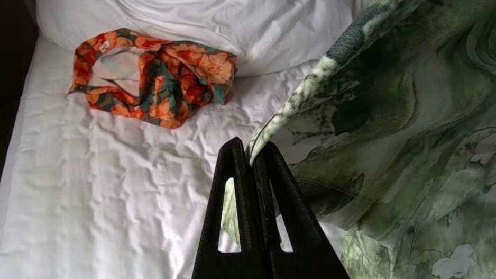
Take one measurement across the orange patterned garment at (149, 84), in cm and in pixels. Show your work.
Actual size ≈ 20.8 cm
Edges: (142, 119), (160, 39)
Size in the image = √((160 - 142)² + (119 - 39)²) = 82 px
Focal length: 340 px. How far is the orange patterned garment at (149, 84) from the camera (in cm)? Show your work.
Depth = focal length · actual size / size in the image = 340 · 20.8 / 82 = 86.2 cm
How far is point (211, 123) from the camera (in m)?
0.807
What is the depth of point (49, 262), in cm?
60.9
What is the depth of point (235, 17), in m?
0.816
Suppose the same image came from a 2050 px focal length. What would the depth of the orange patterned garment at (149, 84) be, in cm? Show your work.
Depth = focal length · actual size / size in the image = 2050 · 20.8 / 82 = 520.0 cm
